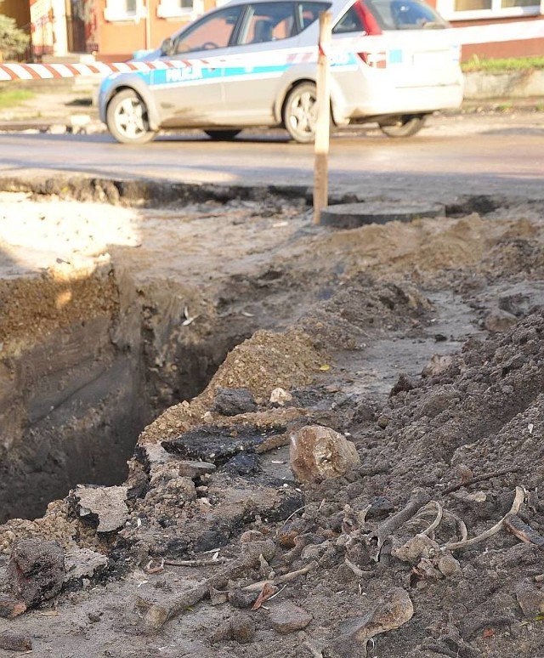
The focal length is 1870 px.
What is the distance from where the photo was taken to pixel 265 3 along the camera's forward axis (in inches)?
1005

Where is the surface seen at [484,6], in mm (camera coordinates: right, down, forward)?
(4268, -6492, 37687)

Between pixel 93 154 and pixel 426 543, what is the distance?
63.5ft

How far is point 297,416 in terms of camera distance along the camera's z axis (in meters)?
8.64

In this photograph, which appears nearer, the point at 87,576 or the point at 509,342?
the point at 87,576

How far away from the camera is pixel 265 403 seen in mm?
9187

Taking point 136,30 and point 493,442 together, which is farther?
point 136,30

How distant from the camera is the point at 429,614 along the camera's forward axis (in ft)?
16.3

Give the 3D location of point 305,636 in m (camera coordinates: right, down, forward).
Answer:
(0.09, 0.84, 5.13)

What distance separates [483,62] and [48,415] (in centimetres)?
2539

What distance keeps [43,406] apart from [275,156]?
11.8m

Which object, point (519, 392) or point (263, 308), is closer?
point (519, 392)

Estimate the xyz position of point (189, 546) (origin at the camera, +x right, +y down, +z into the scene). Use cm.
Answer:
(-29, 76, 654)

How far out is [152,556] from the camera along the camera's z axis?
21.2ft

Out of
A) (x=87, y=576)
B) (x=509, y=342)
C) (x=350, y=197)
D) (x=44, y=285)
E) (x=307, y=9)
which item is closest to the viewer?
(x=87, y=576)

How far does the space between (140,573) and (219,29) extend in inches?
782

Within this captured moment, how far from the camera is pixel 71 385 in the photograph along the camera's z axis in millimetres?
11297

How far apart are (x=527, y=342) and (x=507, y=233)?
5.81m

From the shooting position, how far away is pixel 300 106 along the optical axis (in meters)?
24.7

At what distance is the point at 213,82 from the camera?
2528cm

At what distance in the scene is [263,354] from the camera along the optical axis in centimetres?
993

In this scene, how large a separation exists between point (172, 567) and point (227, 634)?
1.07 meters

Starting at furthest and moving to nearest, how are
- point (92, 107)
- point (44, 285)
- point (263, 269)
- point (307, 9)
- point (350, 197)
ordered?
point (92, 107)
point (307, 9)
point (350, 197)
point (263, 269)
point (44, 285)
